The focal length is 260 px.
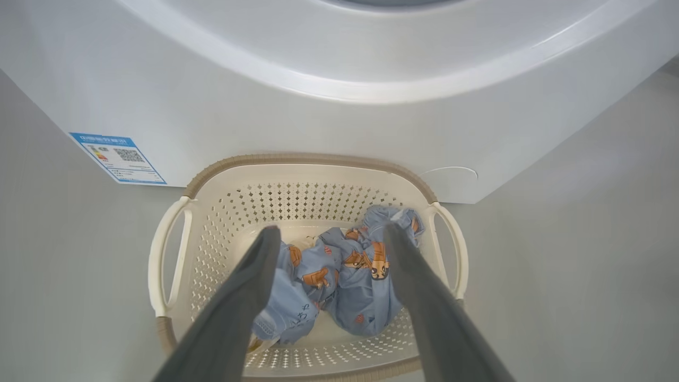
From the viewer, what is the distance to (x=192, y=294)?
0.845 feet

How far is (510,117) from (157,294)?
1.210 ft

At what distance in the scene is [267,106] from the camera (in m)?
0.245

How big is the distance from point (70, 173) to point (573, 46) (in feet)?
2.037

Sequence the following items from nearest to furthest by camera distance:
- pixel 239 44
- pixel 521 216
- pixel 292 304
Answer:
pixel 239 44 → pixel 292 304 → pixel 521 216

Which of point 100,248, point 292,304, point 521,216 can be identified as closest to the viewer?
point 292,304

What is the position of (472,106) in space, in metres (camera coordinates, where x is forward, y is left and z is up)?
(0.255, -0.131, 0.077)

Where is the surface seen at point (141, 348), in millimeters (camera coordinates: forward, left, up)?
(296, 231, -191)

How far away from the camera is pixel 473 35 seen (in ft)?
0.682

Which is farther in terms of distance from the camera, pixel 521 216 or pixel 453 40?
pixel 521 216

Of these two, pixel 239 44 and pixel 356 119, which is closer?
pixel 239 44

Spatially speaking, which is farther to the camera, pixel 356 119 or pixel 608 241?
pixel 608 241

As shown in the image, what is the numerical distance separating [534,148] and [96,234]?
0.585m

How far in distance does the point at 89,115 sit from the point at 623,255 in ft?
2.861

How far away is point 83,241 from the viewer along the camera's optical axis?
1.107 feet

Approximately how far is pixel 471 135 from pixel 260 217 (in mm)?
299

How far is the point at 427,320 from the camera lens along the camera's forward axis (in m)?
0.067

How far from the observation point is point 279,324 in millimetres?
260

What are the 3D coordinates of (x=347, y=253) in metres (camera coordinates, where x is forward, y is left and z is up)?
(0.349, -0.011, -0.092)

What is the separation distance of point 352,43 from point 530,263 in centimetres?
47.6

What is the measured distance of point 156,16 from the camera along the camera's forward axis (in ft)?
0.564

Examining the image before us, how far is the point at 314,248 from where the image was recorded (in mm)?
301

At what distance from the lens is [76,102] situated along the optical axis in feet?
0.749
